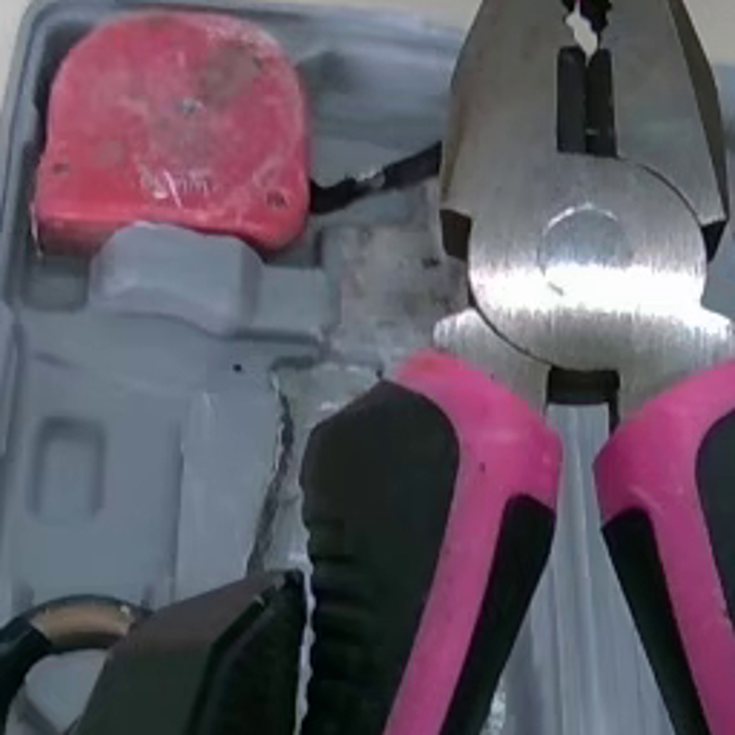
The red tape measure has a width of 5.8cm.
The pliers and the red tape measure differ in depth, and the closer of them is the pliers.
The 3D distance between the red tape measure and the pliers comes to 18.4cm.
